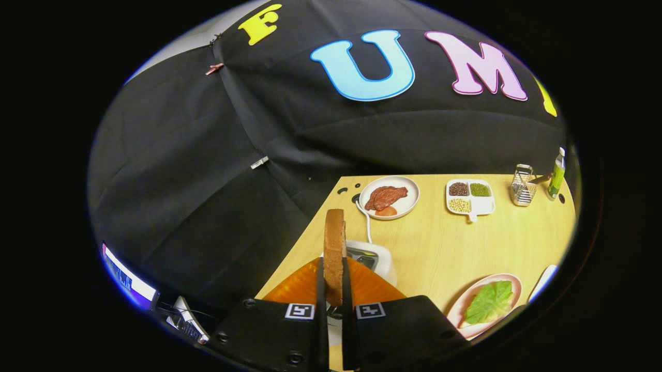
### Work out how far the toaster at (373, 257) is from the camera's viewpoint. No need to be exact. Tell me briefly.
The camera is 24 cm from the toaster at (373, 257).

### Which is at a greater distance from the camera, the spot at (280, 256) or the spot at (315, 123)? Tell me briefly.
The spot at (280, 256), by depth.

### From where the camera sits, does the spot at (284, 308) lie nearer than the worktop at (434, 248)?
yep

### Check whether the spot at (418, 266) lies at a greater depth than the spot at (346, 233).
nope

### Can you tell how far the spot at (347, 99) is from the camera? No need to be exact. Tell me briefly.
The depth is 53 cm.

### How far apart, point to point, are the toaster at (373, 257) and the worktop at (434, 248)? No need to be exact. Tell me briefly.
That's roughly 22 cm.

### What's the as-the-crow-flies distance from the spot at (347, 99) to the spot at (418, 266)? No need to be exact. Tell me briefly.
Looks like 64 cm.

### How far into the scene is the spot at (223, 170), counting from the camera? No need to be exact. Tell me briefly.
68 cm.

